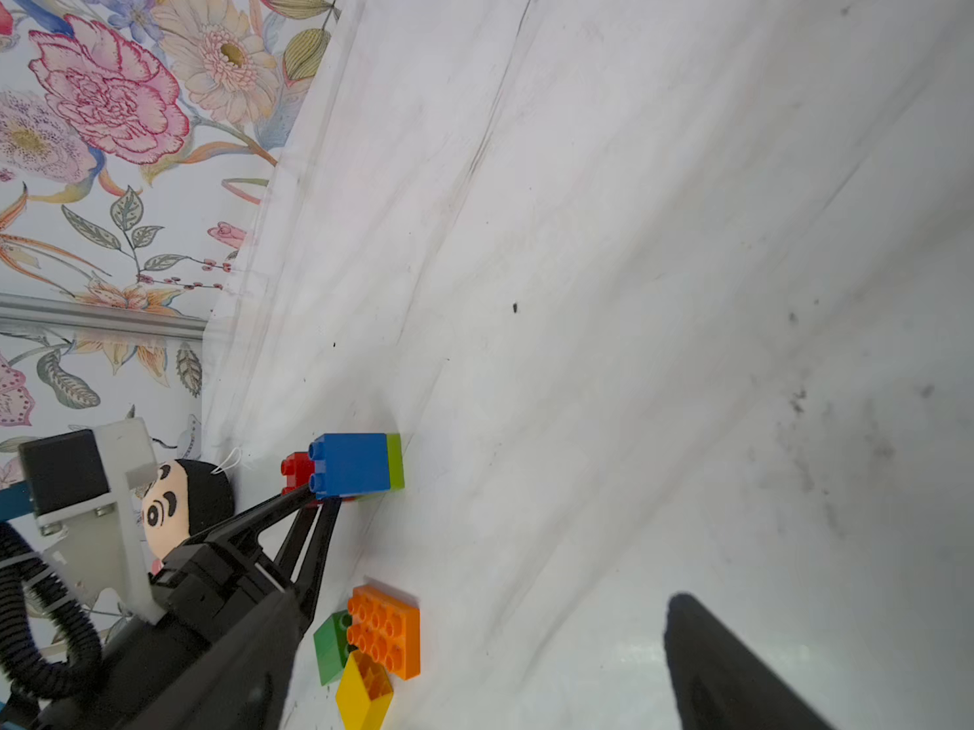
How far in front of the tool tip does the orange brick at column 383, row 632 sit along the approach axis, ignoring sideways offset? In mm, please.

100 mm

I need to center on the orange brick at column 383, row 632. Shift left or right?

Left

